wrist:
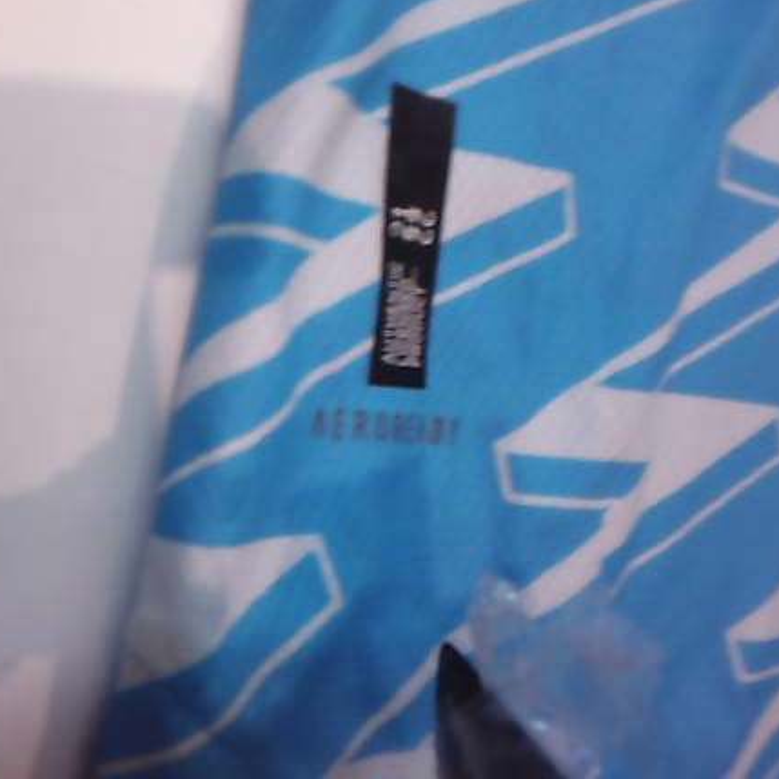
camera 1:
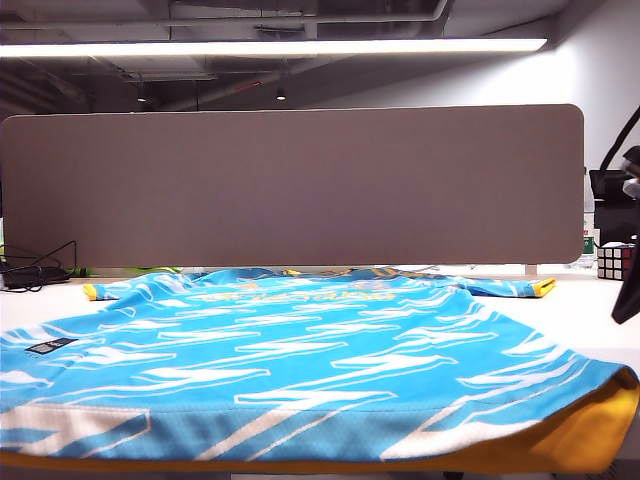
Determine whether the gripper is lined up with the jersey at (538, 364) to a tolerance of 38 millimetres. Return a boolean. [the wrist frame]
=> False
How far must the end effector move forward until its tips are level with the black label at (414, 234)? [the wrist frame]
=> Approx. 72 millimetres.
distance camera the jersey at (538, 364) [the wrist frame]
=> Approx. 159 millimetres.
